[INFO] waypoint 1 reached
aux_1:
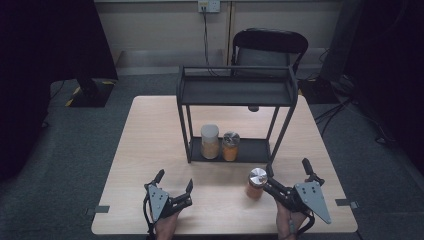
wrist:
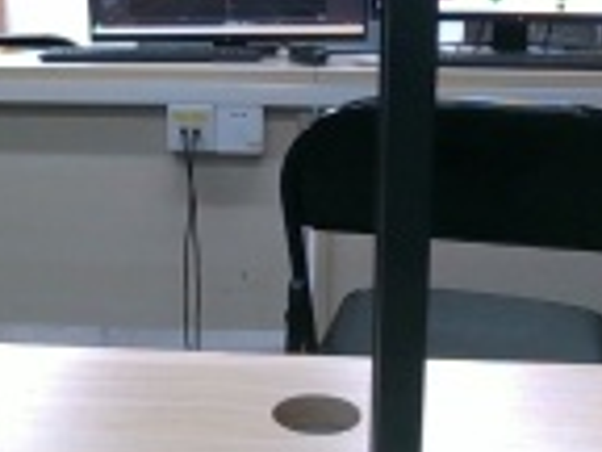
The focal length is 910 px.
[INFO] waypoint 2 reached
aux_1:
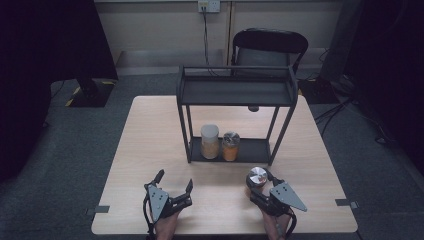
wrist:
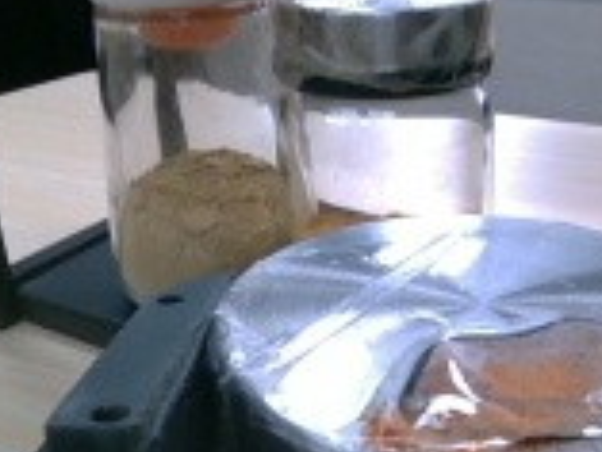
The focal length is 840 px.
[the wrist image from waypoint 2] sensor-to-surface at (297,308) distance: 0.09 m.
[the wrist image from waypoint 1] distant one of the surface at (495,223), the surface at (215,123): The surface at (215,123).
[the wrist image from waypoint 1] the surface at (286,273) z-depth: 1.77 m.
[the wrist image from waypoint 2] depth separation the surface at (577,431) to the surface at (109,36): 0.20 m.
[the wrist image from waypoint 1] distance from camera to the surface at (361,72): 1.68 m.
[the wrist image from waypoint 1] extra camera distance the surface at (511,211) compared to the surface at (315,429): 0.55 m.
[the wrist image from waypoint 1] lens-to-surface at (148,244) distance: 1.75 m.
